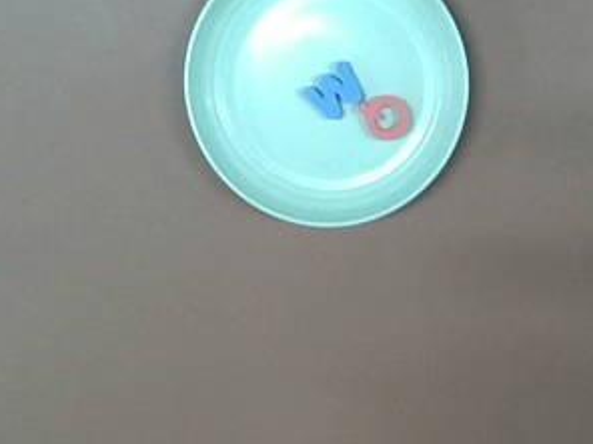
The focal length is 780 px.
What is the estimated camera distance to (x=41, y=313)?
2.104ft

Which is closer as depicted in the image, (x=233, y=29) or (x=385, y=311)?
(x=233, y=29)

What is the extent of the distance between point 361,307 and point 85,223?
22.3cm

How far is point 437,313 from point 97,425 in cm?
29.7

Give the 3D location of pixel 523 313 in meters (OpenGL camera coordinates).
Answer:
(0.178, -0.071, -0.591)

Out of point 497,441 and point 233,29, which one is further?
point 497,441

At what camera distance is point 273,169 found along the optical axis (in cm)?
58.0

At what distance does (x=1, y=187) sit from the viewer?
2.033ft

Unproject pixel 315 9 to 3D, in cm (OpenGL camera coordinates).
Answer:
(1.4, 15.0, -55.1)

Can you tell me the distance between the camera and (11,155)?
2.009 feet

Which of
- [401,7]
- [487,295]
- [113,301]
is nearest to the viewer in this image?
[401,7]

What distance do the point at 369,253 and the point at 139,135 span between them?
0.194 metres

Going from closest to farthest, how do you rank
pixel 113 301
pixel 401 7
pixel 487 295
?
pixel 401 7
pixel 487 295
pixel 113 301

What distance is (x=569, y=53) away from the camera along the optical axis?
540 millimetres

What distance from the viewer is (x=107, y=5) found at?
22.65 inches

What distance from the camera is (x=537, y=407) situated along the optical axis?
608 millimetres

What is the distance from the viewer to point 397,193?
55.9 cm

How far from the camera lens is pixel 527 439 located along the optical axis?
0.616 metres

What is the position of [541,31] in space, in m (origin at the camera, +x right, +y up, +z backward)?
(0.175, 0.136, -0.539)

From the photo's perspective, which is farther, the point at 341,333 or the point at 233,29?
the point at 341,333

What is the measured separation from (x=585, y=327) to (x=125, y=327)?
1.196ft

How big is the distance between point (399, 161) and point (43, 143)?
26.8cm
